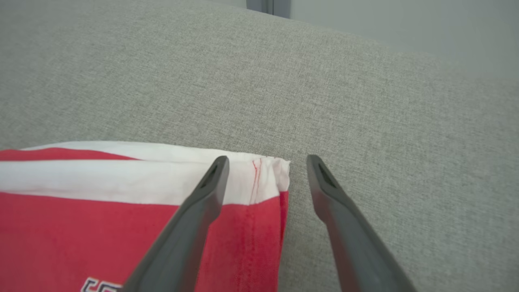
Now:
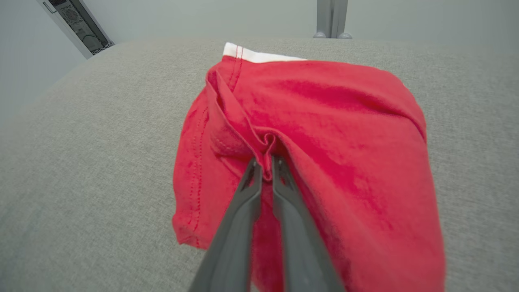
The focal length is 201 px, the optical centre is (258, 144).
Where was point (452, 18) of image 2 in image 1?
out of view
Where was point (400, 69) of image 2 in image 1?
[260, 105]
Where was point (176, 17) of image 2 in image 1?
out of view
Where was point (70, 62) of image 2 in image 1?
out of view
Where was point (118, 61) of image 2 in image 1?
out of view
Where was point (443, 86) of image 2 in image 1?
[299, 151]
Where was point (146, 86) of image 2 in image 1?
out of view
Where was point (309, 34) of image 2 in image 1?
out of view
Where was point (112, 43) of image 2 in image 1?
out of view
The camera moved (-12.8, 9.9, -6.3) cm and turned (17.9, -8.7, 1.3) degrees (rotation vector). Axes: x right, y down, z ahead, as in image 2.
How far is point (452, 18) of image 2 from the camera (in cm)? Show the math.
Same point in image 1: out of view, so can't triangulate
Estimated depth ≈ 42.4 cm
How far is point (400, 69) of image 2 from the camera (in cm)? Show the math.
Same point in image 1: (260, 105)
Lens distortion: small
Without the rotation = (260, 105) rotated by (-17.9, 8.7, -1.3) degrees = (291, 168)
Disparity in x = 291 − 400 = -109 px
Pixels from centre = 291 − 258 = 33 px
Depth = (focal length × move right − pixels from centre × move ahead) / disparity = (201 × (-12.8) − 33 × (-6.3)) / (-109) = (-2572.8 − (-207.9)) / (-109) = -2364.9 / (-109) = 21.7 cm
